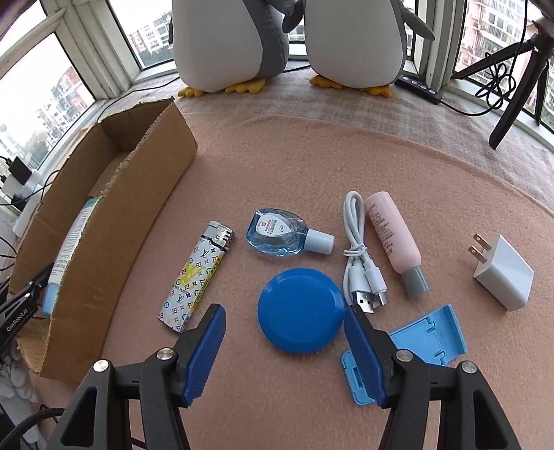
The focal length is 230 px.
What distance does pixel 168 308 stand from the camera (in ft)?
0.45

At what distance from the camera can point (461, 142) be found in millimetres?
188

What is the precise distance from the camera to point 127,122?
8.59 inches

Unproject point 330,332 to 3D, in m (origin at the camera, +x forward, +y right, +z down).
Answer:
(0.113, 0.028, 0.057)

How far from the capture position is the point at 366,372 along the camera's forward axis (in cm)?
7.2

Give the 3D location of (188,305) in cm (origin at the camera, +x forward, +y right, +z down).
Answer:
(13.9, -5.8, 5.1)

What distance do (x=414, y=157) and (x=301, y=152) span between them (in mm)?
103

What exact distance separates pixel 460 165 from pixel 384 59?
0.14m

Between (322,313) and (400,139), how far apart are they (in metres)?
0.17

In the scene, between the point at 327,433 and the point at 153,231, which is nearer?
the point at 327,433

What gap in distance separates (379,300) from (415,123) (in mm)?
203

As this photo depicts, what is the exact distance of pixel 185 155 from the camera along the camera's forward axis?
0.21 m

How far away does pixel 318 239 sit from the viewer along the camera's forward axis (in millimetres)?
143

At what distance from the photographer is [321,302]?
4.68 inches

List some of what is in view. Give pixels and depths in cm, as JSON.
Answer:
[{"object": "blue disc", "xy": [299, 309], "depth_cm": 11.9}]

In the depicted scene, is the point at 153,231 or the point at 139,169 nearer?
the point at 139,169

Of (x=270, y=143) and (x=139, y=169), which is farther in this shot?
(x=270, y=143)

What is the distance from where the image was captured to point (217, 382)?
0.12m
